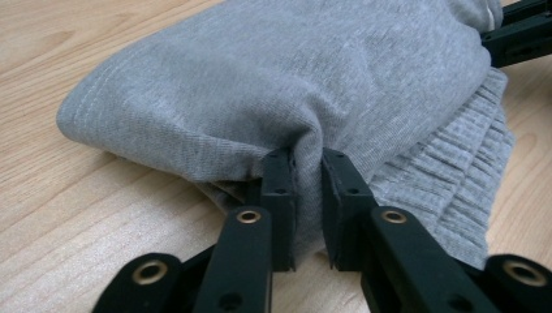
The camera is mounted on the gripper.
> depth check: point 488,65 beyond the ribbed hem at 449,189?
Yes
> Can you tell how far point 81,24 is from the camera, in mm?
About 175 mm
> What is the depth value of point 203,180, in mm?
About 95 mm
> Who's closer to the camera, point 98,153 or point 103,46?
Point 98,153
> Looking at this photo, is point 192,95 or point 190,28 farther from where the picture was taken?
Point 190,28
